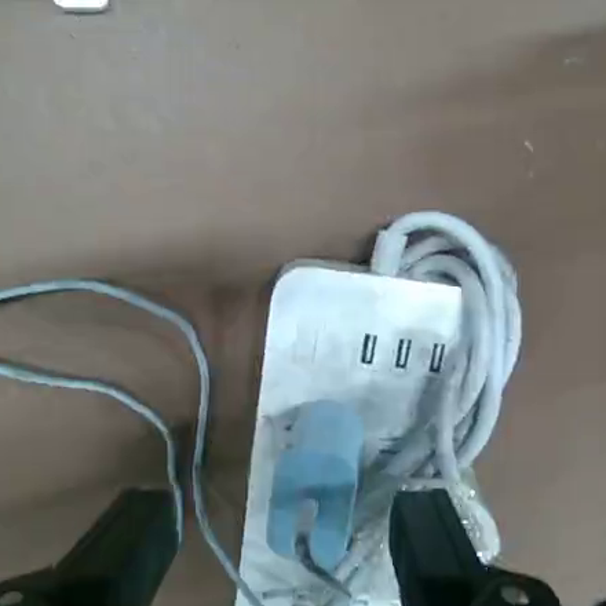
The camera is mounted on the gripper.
Input: How wide should I open the fingers to get around the Apple phone charger, in inches?
Output: 1.1 in
Input: What's the camera's distance to the Apple phone charger, in inches?
Output: 6.9 in
Input: Give the true size of the Apple phone charger along its longest axis. [inches]
Output: 2.2 in
